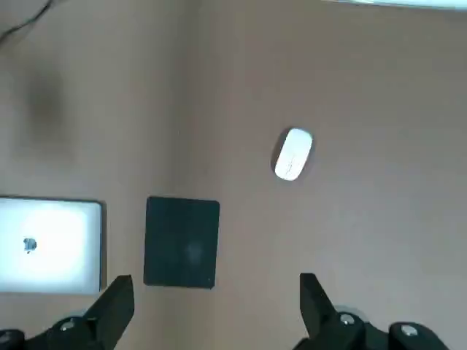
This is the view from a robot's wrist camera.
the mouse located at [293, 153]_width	6.1 cm
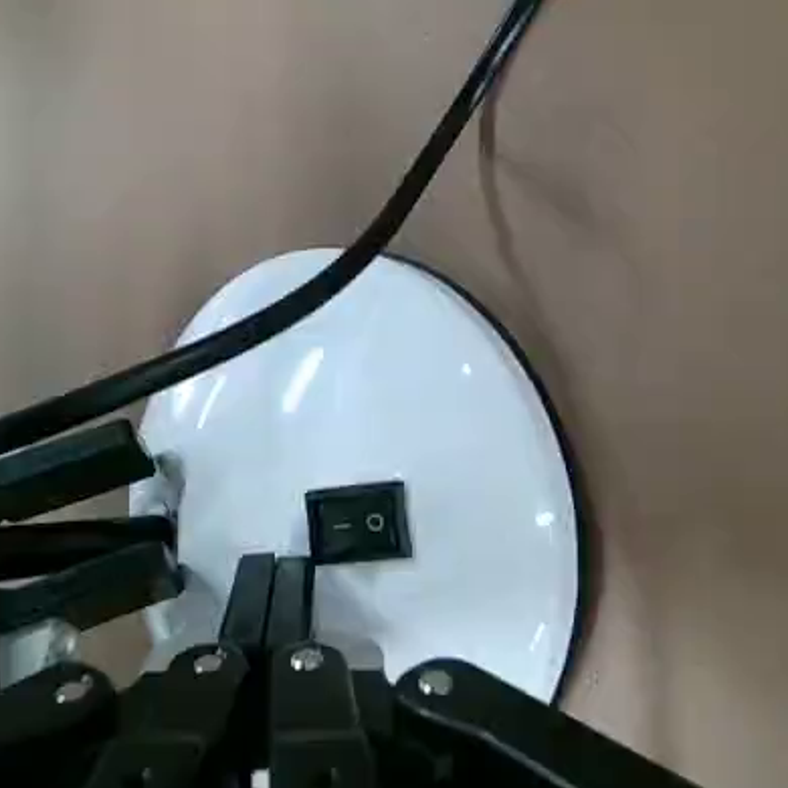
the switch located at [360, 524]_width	1.7 cm
